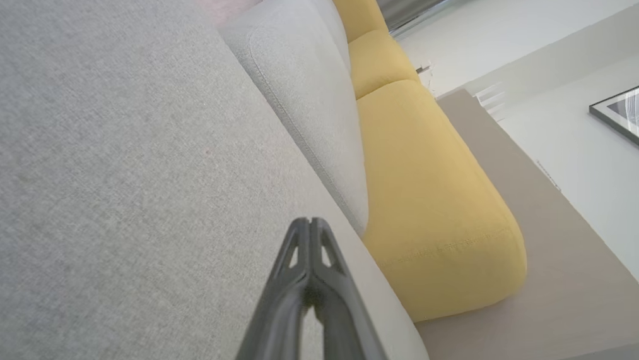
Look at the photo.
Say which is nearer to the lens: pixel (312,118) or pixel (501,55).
Pixel (312,118).
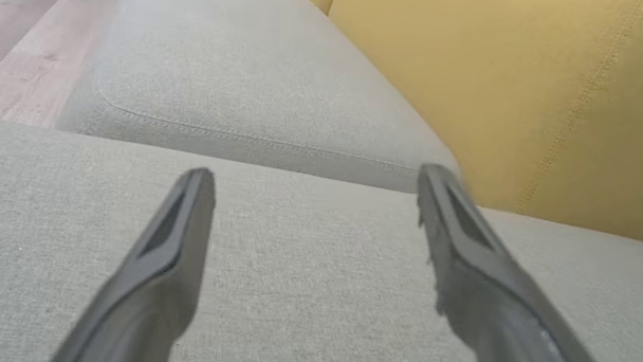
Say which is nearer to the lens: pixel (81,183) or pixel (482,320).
Pixel (482,320).
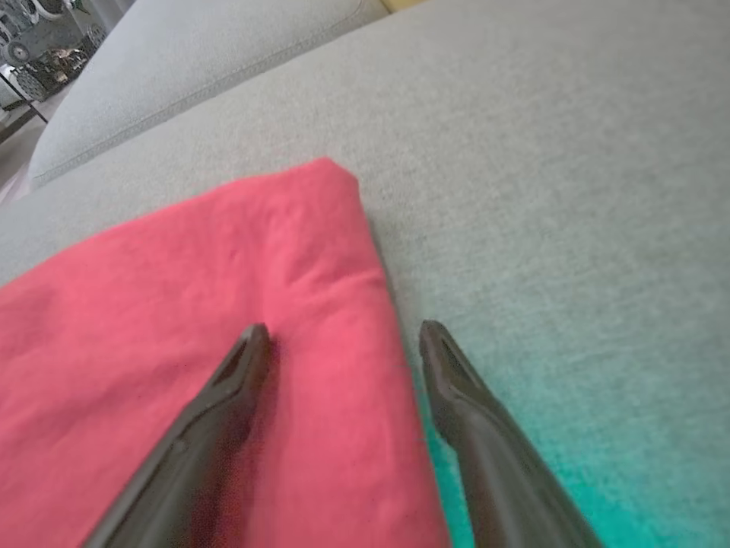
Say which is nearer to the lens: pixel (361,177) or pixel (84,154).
Pixel (361,177).
